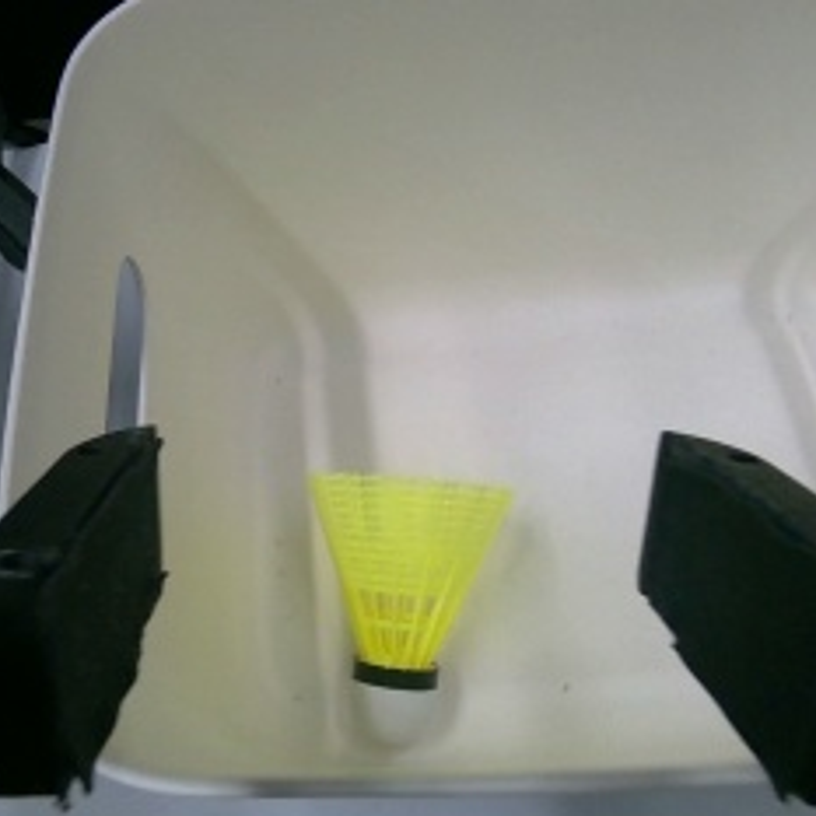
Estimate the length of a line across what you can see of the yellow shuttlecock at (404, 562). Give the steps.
Real size ~ 6.1 cm
Opposite edges: (395, 683), (412, 477)
Size in pixels = sqrt((412 - 395)**2 + (683 - 477)**2) = 207 px
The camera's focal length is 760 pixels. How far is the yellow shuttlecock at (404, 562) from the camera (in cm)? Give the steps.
Distance from the camera = focal length * real size / size in pixels = 760 * 6.1 / 207 = 22.4 cm
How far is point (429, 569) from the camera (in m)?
0.22
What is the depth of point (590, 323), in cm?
29.6
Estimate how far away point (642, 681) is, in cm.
24.0
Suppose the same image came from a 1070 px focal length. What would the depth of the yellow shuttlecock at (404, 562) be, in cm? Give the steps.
Distance from the camera = focal length * real size / size in pixels = 1070 * 6.1 / 207 = 31.5 cm
